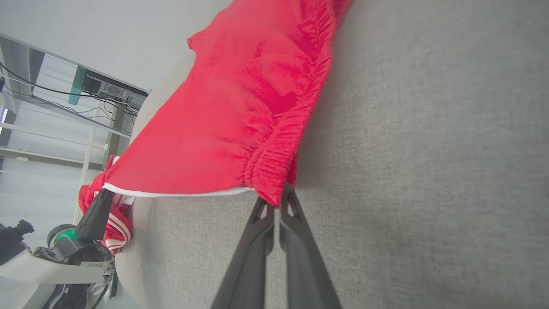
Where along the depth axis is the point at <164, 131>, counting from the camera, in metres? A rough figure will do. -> 0.24 metres
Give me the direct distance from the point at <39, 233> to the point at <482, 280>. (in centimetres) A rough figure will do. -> 244 centimetres
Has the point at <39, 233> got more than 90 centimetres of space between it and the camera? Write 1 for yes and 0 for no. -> 1
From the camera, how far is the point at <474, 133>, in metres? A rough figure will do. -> 0.09 metres
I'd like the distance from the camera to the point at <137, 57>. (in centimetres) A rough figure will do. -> 75 centimetres
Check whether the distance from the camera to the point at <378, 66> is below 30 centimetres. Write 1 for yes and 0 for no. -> 1
